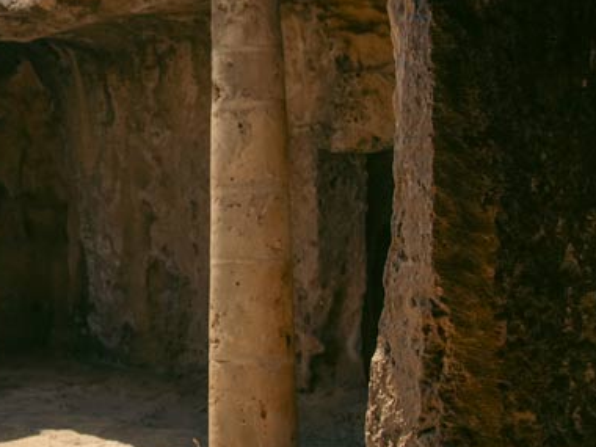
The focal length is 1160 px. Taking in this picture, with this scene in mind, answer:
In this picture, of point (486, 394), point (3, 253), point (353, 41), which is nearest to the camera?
point (486, 394)

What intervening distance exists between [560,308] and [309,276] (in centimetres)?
805

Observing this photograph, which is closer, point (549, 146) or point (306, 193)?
point (549, 146)

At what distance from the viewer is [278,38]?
8067 millimetres

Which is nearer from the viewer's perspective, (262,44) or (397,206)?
(397,206)

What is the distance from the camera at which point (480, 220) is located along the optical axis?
2.20 meters

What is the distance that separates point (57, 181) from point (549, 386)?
484 inches

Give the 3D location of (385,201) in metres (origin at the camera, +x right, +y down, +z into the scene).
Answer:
(0.77, -0.21, 10.71)

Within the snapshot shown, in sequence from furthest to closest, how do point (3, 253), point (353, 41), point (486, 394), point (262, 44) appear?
point (3, 253), point (353, 41), point (262, 44), point (486, 394)

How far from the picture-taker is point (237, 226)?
7880 millimetres

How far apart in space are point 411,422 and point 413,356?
128 millimetres

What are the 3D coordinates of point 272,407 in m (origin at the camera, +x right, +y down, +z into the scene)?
(-0.18, 1.20, 7.80)

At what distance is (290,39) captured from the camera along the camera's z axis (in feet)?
34.3

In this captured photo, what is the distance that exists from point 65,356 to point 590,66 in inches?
478

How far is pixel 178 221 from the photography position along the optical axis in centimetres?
1199

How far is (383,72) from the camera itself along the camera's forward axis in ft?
32.7

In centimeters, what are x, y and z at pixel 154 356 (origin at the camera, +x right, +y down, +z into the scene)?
(-153, 142, 1235)

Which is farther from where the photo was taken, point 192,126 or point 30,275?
point 30,275

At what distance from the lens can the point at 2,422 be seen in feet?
33.6

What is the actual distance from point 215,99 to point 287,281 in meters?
1.35

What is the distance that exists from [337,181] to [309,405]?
1.95 meters

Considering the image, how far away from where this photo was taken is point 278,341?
25.7 ft

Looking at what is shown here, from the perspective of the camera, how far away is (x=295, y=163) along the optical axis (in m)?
10.4
